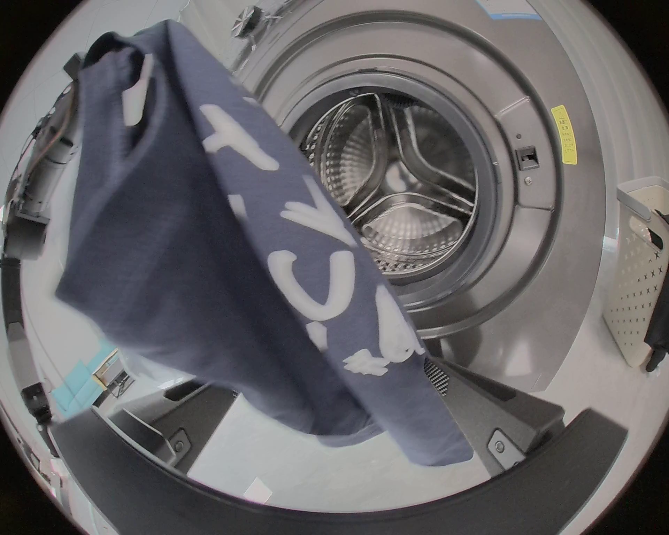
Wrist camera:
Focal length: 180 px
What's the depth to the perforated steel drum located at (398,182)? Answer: 43.0 cm
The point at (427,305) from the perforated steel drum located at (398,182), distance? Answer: 33.5 cm
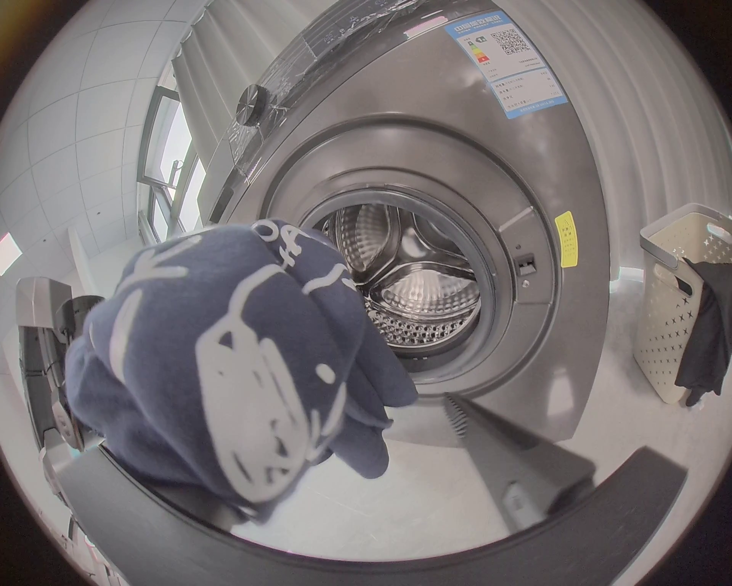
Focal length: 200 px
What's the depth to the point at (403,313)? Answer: 61.7 cm
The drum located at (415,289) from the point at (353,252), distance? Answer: 22.2 cm
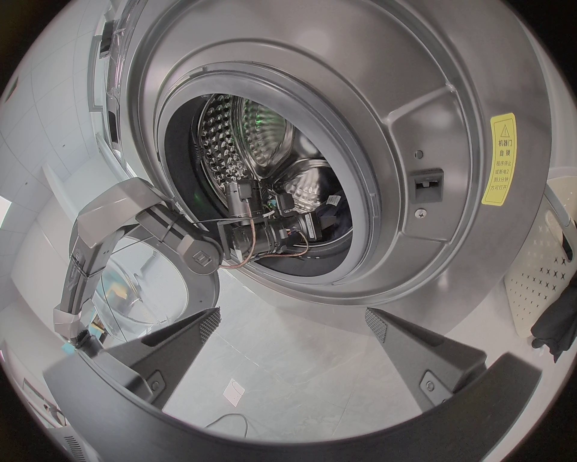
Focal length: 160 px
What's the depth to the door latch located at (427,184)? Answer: 7.5 cm
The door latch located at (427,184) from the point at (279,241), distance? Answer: 21.1 cm
